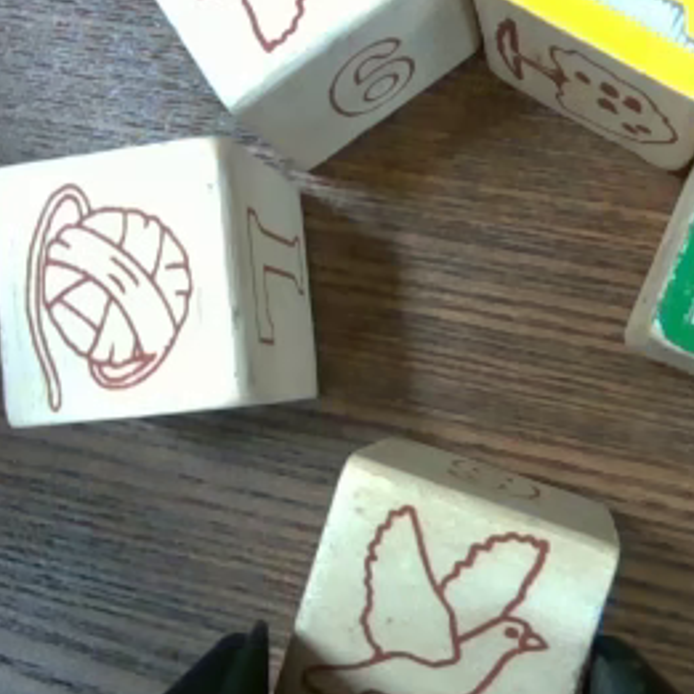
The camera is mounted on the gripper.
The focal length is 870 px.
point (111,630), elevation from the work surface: 0.0 cm
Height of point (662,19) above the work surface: 2.9 cm
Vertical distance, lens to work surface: 11.9 cm
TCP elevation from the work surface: 2.5 cm
